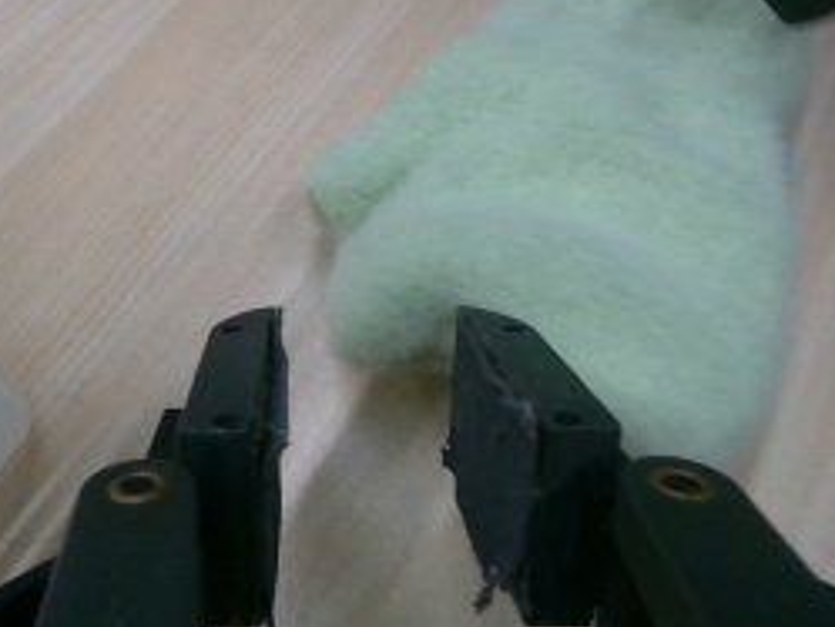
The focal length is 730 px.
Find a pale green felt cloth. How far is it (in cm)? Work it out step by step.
Pixel: (561, 192)
Edge pixels: (315, 161), (794, 221)
Size in pixels = sqrt((794 - 315)^2 + (221 - 161)^2) = 483 px
Real size ≈ 8.0 cm
Depth = focal length * real size / size in pixels = 730 * 8.0 / 483 = 12.1 cm
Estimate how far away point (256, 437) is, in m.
0.075
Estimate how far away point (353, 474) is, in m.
0.125
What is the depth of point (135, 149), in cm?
16.6
